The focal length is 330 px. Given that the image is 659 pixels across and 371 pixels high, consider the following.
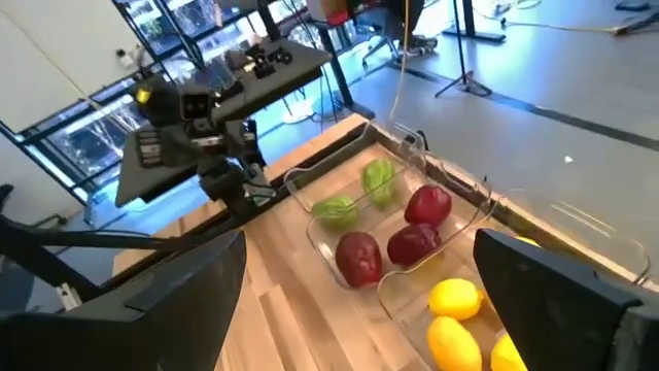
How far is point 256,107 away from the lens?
101.8 centimetres

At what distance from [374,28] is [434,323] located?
10.718ft

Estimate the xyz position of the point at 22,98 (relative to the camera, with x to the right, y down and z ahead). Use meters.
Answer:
(-2.362, -0.661, 2.492)

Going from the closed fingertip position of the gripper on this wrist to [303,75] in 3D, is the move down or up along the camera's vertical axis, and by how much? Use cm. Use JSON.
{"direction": "up", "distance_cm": 36.2}

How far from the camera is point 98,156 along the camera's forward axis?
9.674 ft

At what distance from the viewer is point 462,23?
329.6cm

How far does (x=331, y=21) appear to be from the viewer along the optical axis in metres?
2.246

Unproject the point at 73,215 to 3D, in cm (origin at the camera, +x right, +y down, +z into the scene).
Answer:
(-240.6, 26.8, 303.3)

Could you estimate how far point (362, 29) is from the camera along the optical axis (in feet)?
11.355

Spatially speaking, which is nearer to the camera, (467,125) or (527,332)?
(527,332)

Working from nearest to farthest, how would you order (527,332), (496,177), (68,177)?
(527,332) → (496,177) → (68,177)

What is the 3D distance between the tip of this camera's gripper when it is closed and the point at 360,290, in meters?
0.458

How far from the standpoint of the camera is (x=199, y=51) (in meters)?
3.042

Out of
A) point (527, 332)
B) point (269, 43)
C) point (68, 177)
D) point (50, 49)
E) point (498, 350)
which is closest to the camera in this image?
point (527, 332)

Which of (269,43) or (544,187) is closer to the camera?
(269,43)

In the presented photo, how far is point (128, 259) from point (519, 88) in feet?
8.147

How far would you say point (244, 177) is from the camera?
725 mm

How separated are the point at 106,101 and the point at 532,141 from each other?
3.177 meters

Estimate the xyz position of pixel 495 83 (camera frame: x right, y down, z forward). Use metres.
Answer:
(1.170, -0.754, 2.453)

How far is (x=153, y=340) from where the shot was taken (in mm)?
61

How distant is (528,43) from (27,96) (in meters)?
3.937

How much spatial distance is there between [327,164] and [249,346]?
1.429 ft

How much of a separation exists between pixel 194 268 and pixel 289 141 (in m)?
2.795

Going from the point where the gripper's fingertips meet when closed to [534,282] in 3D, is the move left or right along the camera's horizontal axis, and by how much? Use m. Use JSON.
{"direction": "right", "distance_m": 0.037}

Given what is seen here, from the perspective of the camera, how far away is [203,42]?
3054mm

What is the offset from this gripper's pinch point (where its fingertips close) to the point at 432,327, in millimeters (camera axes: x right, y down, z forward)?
(107, 153, 298)

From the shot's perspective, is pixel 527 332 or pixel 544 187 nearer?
pixel 527 332
